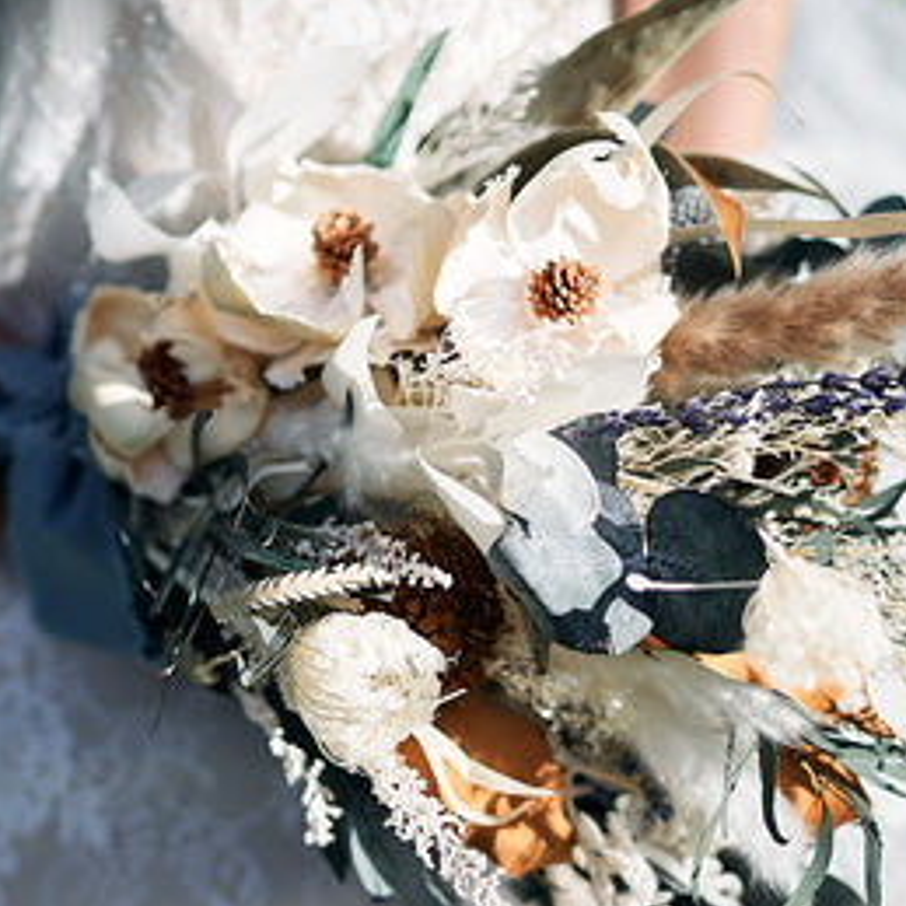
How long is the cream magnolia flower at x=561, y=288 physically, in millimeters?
88mm
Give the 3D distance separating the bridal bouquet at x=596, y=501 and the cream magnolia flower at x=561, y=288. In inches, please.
2.4in
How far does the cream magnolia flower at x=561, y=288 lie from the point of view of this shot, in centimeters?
48.4cm
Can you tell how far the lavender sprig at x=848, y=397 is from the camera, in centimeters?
45.8cm
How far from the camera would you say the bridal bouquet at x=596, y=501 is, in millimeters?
462mm
